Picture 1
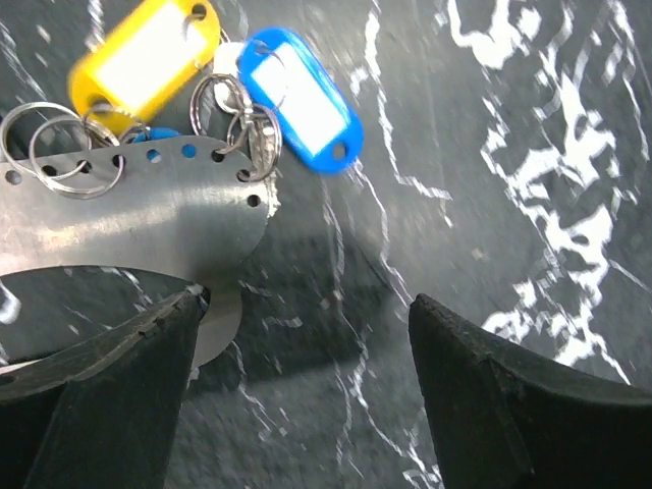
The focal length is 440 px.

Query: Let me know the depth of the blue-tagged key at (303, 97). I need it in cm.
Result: 12.9 cm
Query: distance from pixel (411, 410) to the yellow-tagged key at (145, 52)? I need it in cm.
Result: 15.9 cm
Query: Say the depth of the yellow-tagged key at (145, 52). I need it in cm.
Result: 12.2 cm
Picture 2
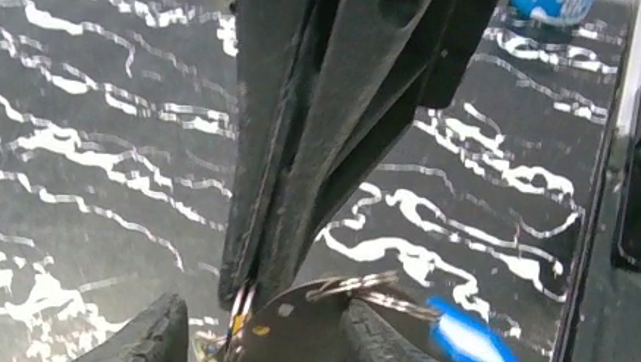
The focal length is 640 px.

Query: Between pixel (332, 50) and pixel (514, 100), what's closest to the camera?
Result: pixel (332, 50)
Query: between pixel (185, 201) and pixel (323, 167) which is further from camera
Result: pixel (185, 201)
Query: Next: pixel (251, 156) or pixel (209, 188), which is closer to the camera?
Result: pixel (251, 156)
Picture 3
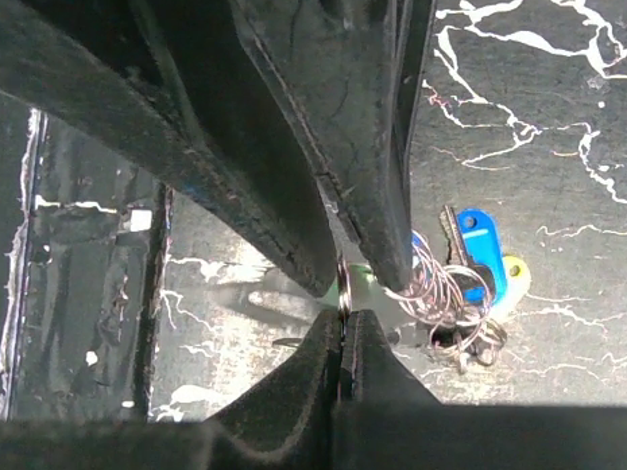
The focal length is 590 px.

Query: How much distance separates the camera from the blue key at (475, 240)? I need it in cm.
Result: 28.1 cm
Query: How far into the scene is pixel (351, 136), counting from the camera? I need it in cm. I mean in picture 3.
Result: 8.5 cm
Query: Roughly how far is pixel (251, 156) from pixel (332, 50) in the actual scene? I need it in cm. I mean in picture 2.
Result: 2.9 cm
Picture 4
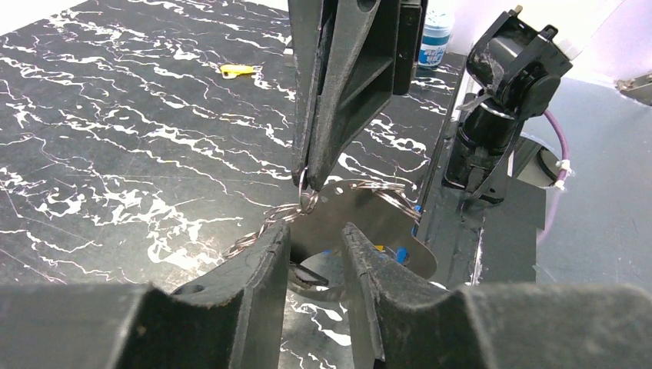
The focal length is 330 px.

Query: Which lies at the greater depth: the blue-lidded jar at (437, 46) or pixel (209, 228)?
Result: the blue-lidded jar at (437, 46)
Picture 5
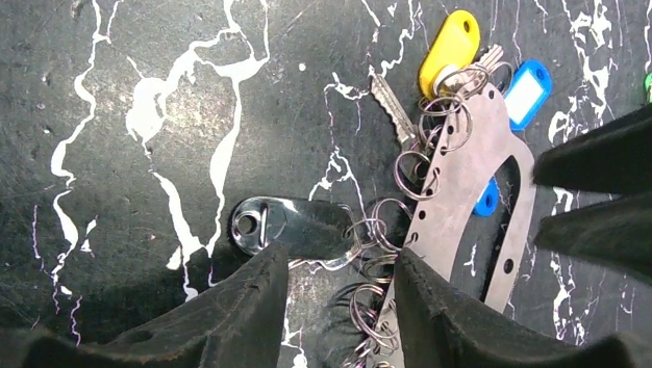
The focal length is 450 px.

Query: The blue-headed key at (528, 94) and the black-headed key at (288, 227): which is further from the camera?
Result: the blue-headed key
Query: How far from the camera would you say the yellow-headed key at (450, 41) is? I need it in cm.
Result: 20.6 cm
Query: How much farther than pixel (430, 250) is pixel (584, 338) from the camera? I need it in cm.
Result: 7.0 cm
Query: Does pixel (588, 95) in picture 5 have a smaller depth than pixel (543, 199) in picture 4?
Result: yes
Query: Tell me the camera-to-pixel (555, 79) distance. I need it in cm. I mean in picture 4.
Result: 32.1 cm
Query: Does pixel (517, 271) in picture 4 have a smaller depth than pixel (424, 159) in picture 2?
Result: yes
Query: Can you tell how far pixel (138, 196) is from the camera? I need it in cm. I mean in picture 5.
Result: 14.4 cm
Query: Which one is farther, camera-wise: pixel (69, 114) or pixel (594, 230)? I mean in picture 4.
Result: pixel (69, 114)
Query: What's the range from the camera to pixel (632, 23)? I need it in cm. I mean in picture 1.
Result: 15.4 cm
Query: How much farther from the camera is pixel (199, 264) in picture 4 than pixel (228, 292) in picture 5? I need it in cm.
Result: 20.2 cm
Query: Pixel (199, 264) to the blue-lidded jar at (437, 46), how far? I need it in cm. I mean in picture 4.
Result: 47.5 cm
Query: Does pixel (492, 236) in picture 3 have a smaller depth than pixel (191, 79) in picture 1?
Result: no
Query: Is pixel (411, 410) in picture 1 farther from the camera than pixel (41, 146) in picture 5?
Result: yes
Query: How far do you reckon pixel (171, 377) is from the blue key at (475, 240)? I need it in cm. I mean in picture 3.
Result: 16.6 cm
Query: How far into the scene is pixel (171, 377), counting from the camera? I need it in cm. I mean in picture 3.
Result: 30.1 cm
